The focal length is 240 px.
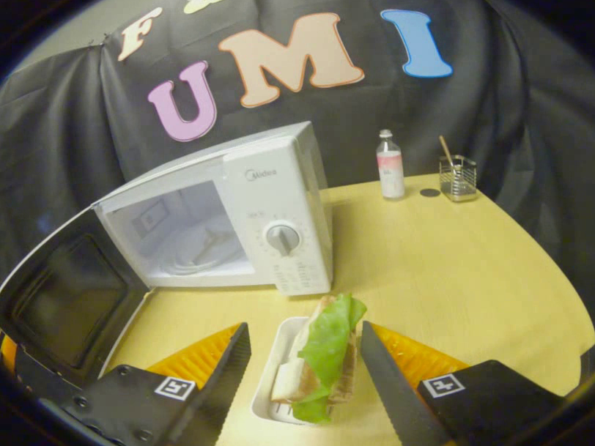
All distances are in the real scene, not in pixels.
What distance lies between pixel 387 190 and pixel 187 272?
1.560 ft

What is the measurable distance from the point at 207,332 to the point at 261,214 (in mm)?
218

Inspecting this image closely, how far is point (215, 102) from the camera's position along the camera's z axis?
602mm

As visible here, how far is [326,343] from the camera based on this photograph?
13.2cm

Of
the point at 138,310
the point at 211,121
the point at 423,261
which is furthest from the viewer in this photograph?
the point at 211,121

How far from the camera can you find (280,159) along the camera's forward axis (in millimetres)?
227

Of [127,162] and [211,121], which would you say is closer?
[211,121]

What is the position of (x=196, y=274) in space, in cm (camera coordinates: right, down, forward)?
(-17.5, 9.9, 37.2)

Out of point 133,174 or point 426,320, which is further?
point 133,174

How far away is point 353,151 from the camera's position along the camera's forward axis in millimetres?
626

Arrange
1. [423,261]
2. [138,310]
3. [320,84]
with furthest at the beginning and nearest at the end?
[320,84] > [138,310] > [423,261]

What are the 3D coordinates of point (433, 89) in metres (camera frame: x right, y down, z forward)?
(0.367, -0.424, 0.466)

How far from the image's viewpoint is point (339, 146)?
62.6 cm

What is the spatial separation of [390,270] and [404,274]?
0.025 meters

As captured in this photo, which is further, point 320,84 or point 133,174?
point 133,174

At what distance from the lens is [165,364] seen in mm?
80

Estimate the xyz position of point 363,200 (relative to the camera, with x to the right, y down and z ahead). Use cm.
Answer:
(16.4, -6.5, 57.3)

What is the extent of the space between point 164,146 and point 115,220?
20.72 inches

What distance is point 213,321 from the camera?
1.036ft

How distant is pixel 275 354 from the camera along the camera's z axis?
0.208 meters

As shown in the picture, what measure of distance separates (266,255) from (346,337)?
0.179m

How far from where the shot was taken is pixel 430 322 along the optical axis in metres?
0.222

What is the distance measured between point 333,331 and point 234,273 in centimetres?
23.5
